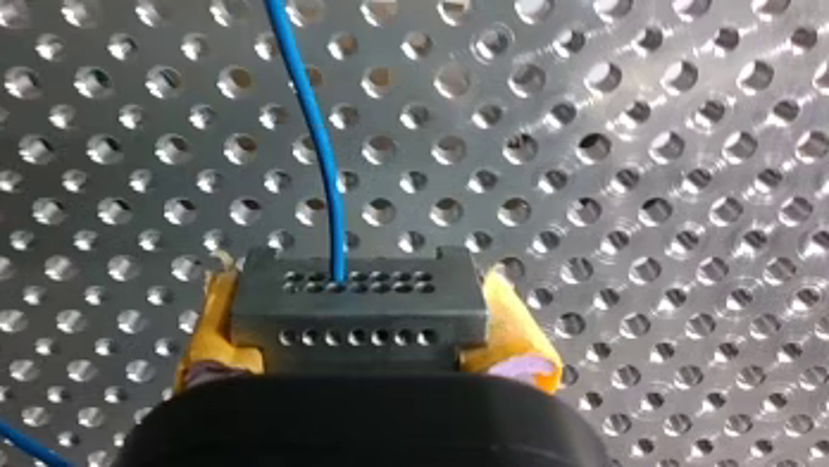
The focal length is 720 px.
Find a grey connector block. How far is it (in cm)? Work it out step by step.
Pixel: (394, 320)
Edges: (232, 310), (487, 310)
Span in pixels = 487 - 232 = 255 px
Real span: about 4.1 cm
Depth = focal length * real span / span in pixels = 720 * 4.1 / 255 = 11.6 cm
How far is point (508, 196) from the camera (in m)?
0.21
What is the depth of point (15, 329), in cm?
24.0
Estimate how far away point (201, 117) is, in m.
0.21
